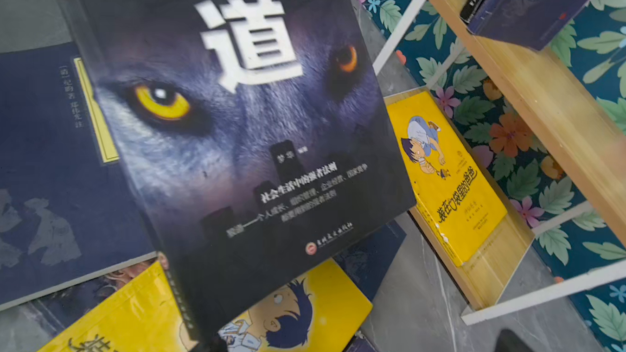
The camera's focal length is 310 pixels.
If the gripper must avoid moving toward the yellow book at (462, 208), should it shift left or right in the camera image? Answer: left
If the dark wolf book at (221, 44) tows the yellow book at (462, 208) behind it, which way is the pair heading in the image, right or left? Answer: left
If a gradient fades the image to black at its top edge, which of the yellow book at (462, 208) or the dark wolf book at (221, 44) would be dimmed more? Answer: the dark wolf book
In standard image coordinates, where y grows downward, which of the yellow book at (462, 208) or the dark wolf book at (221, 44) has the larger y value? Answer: the yellow book
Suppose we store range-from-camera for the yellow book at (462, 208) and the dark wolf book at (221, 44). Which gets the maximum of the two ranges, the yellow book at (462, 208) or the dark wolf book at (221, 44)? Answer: the yellow book
